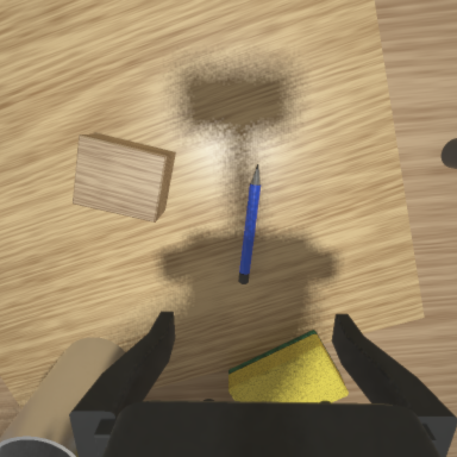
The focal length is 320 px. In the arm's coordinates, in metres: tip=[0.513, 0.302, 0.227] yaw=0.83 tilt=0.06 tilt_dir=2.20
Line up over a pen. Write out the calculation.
Pen: at (250, 227)
Going straight down, the gripper lands at: (244, 240)
Offset right in the picture ≈ 0.005 m
Offset up in the picture ≈ 0.012 m
Picture right, in the arm's axes = (cos(yaw), sin(yaw)) = (cos(0.83), sin(0.83)) = (0.675, 0.738)
Picture up, in the arm's axes = (-sin(yaw), cos(yaw)) = (-0.738, 0.675)
Move = offset right * picture right + offset up * picture up = 0.005 * (0.675, 0.738) + 0.012 * (-0.738, 0.675) = (-0.005, 0.012) m
Goal = tip + move = (0.513, 0.302) + (-0.005, 0.012) = (0.508, 0.314) m
Distance to move = sqrt((-0.005)^2 + 0.012^2) = 0.013 m
Lined up to begin with (within 0.02 m)? 0.013 < 0.02, so yes
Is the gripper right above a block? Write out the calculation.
Block: at (121, 176)
Going straight down, the gripper lands at: (244, 240)
Offset right in the picture ≈ -0.092 m
Offset up in the picture ≈ 0.059 m
Picture right, in the arm's axes = (cos(yaw), sin(yaw)) = (cos(0.83), sin(0.83)) = (0.675, 0.738)
Picture up, in the arm's axes = (-sin(yaw), cos(yaw)) = (-0.738, 0.675)
Move = offset right * picture right + offset up * picture up = -0.092 * (0.675, 0.738) + 0.059 * (-0.738, 0.675) = (-0.106, -0.028) m
Goal = tip + move = (0.513, 0.302) + (-0.106, -0.028) = (0.407, 0.274) m
Distance to move = sqrt((-0.106)^2 + (-0.028)^2) = 0.110 m
Lined up (within 0.02 m)? 0.110 >= 0.02, so no
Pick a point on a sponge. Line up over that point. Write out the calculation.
Sponge: at (289, 374)
Going straight down, the gripper lands at: (244, 240)
Offset right in the picture ≈ 0.045 m
Offset up in the picture ≈ -0.127 m
Picture right, in the arm's axes = (cos(yaw), sin(yaw)) = (cos(0.83), sin(0.83)) = (0.675, 0.738)
Picture up, in the arm's axes = (-sin(yaw), cos(yaw)) = (-0.738, 0.675)
Move = offset right * picture right + offset up * picture up = 0.045 * (0.675, 0.738) + (-0.127) * (-0.738, 0.675) = (0.124, -0.053) m
Goal = tip + move = (0.513, 0.302) + (0.124, -0.053) = (0.637, 0.249) m
Distance to move = sqrt(0.124^2 + (-0.053)^2) = 0.135 m
Lined up to begin with (within 0.02 m)? 0.135 >= 0.02, so no
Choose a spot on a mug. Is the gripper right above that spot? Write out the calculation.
Mug: at (57, 402)
Going straight down, the gripper lands at: (244, 240)
Offset right in the picture ≈ -0.144 m
Offset up in the picture ≈ -0.108 m
Picture right, in the arm's axes = (cos(yaw), sin(yaw)) = (cos(0.83), sin(0.83)) = (0.675, 0.738)
Picture up, in the arm's axes = (-sin(yaw), cos(yaw)) = (-0.738, 0.675)
Move = offset right * picture right + offset up * picture up = -0.144 * (0.675, 0.738) + (-0.108) * (-0.738, 0.675) = (-0.017, -0.179) m
Goal = tip + move = (0.513, 0.302) + (-0.017, -0.179) = (0.496, 0.123) m
Distance to move = sqrt((-0.017)^2 + (-0.179)^2) = 0.180 m
Lined up (within 0.02 m)? 0.180 >= 0.02, so no
